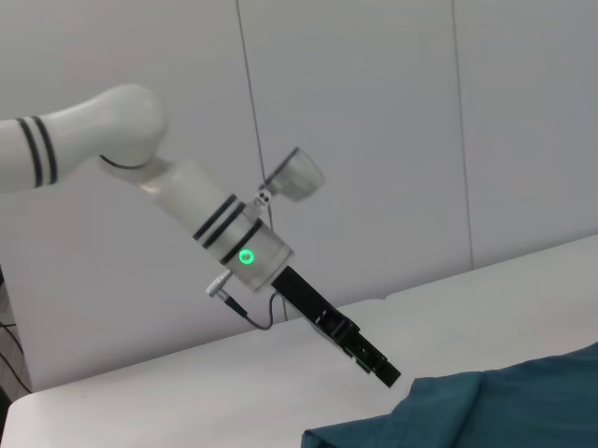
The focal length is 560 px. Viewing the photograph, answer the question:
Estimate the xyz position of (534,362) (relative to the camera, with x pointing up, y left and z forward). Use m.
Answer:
(-0.163, -0.273, 0.678)

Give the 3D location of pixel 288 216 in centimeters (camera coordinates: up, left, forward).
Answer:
(1.5, 2.6, 88.5)

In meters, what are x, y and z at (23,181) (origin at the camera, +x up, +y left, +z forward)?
(0.035, 0.225, 0.457)

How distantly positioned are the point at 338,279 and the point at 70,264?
0.412 m

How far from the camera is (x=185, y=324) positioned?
2.873 feet

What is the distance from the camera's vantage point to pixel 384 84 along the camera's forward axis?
891 mm

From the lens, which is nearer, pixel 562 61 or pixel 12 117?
pixel 12 117

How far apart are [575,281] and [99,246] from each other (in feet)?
2.419

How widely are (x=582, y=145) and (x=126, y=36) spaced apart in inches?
31.92

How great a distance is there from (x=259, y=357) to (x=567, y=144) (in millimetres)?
680

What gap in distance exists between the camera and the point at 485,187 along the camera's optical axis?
1.002 m

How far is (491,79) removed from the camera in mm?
955

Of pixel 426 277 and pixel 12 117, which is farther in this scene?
pixel 426 277

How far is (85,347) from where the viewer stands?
2.724ft

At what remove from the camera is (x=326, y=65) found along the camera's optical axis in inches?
33.53

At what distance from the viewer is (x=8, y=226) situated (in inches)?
29.81

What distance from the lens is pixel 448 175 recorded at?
970 mm

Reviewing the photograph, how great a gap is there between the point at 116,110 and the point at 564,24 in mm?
820

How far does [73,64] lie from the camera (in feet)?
2.419

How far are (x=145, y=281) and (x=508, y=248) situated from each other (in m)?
0.651
